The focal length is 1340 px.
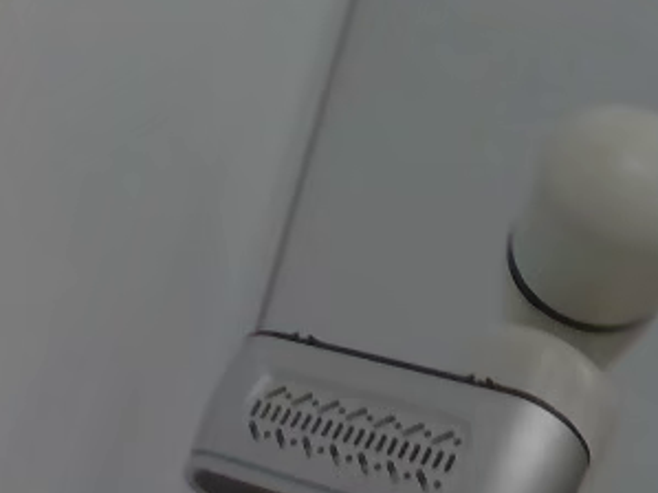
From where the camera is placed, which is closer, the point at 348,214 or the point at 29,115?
the point at 29,115

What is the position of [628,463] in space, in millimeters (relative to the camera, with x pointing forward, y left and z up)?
(885, -194, -140)

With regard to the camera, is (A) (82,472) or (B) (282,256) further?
(B) (282,256)

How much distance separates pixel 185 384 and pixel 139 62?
229mm

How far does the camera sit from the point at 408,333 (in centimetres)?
95.0

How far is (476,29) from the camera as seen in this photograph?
3.241ft

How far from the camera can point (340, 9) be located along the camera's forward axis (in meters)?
1.009

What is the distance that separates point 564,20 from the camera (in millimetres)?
969

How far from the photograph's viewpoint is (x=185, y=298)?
34.49 inches

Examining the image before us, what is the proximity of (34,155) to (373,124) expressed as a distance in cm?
34.8

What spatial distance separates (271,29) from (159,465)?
0.995 ft

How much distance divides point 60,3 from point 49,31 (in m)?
0.017

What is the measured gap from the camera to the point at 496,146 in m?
0.962

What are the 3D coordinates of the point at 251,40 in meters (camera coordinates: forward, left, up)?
(0.898, 0.052, 0.139)

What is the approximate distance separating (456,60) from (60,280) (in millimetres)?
377

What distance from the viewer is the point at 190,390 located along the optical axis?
90.2 cm

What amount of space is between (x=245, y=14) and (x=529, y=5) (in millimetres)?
225

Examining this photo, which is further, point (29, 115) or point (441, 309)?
point (441, 309)

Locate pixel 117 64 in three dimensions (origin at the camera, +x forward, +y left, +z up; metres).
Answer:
(0.760, 0.121, 0.104)

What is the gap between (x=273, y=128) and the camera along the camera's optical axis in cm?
94.8

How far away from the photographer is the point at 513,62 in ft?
3.192
